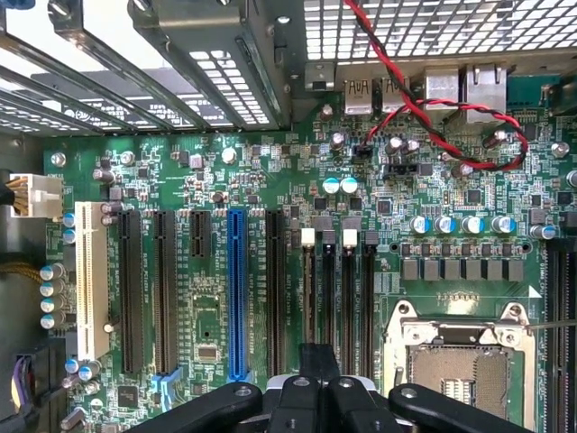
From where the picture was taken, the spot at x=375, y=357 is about 19.0 centimetres away.
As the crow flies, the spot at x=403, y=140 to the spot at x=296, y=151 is 5.6 centimetres.
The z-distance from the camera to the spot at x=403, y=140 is 18.0 centimetres.
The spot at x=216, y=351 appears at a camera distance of 19.9 centimetres.
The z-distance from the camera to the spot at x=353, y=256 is 18.6 centimetres.
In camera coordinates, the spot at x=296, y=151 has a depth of 19.2 centimetres.
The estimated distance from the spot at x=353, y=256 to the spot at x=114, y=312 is 13.9 centimetres.
